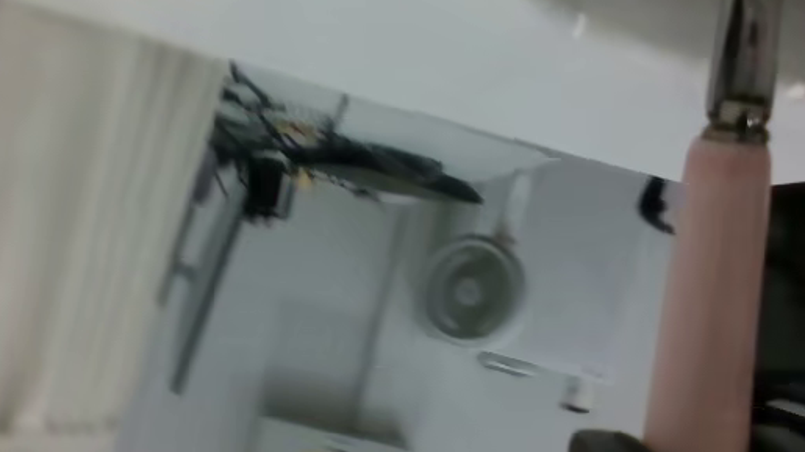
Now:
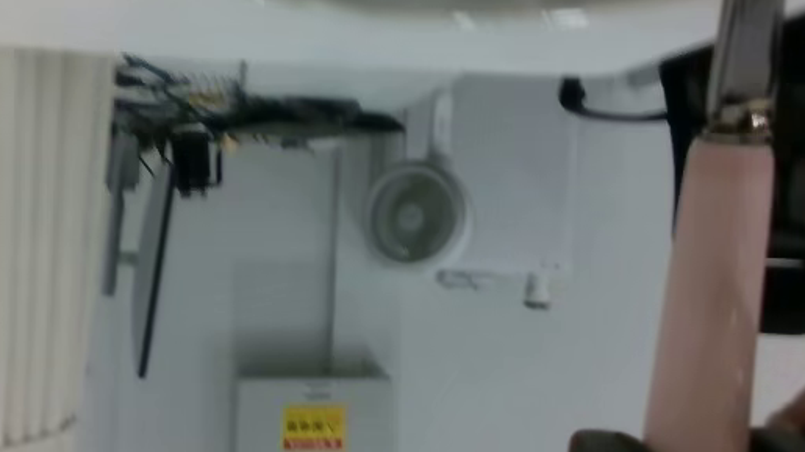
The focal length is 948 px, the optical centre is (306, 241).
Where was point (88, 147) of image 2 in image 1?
[186, 155]
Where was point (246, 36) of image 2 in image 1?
[371, 74]
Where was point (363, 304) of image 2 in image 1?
[400, 368]
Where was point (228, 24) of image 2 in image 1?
[359, 58]
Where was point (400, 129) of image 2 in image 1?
[476, 200]
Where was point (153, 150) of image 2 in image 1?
[231, 169]
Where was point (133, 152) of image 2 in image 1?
[210, 166]
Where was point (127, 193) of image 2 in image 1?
[196, 205]
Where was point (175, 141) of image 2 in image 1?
[253, 165]
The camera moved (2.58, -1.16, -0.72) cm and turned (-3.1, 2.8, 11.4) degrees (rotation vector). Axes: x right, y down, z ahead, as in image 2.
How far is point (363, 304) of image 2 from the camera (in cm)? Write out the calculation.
In image 1: (400, 368)
Lens distortion: small
With the camera's turn undone = (400, 368) rotated by (3.1, -2.8, -11.4) degrees = (371, 300)
Parallax in x = 371 - 363 = 8 px, too small to triangulate
Depth by eye: about 319.0 cm
